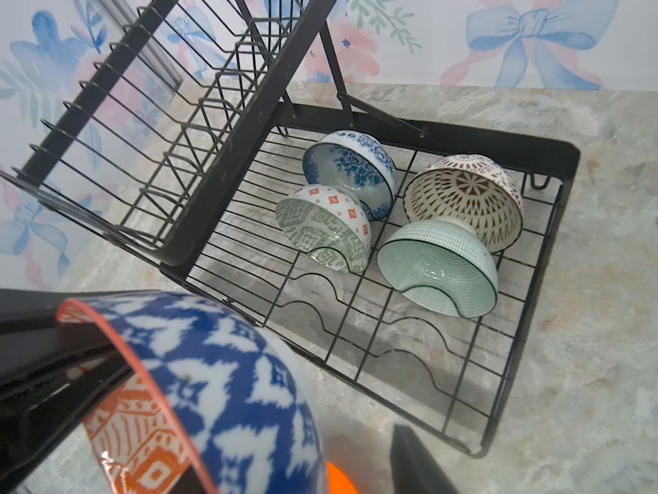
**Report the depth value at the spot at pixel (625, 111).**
The camera is 0.399 m from the spot at pixel (625, 111).

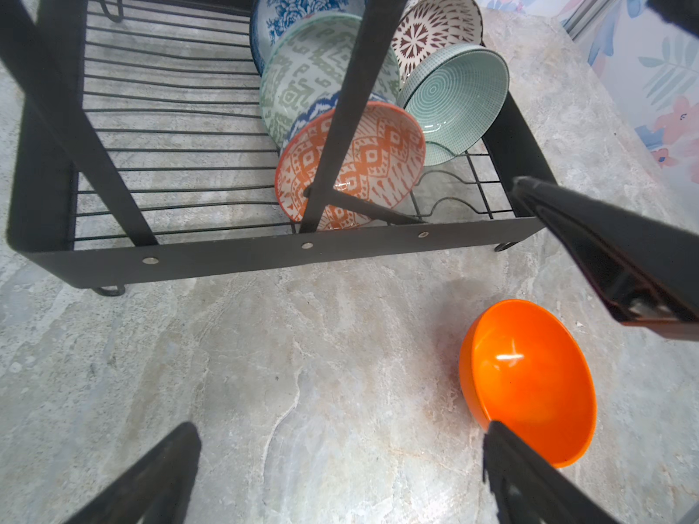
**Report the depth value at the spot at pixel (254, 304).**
The camera is 0.236 m from the spot at pixel (254, 304).

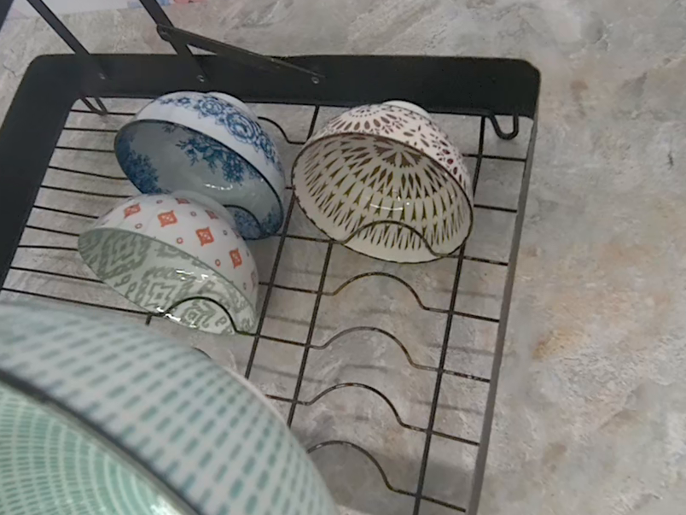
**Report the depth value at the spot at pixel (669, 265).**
The camera is 0.354 m from the spot at pixel (669, 265).

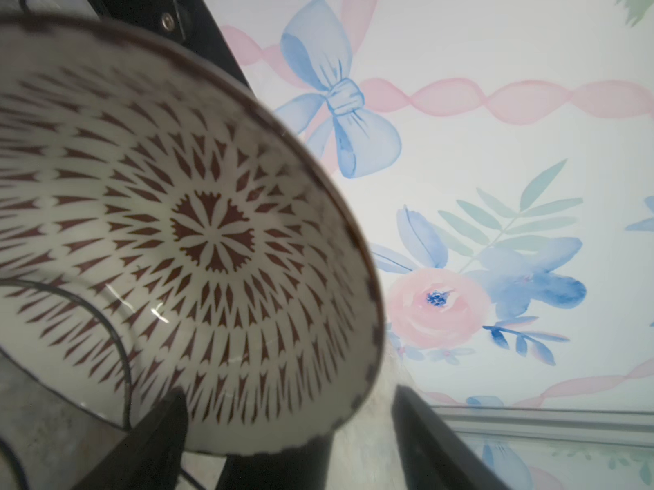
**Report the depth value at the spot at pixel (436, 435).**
The camera is 0.079 m from the spot at pixel (436, 435).

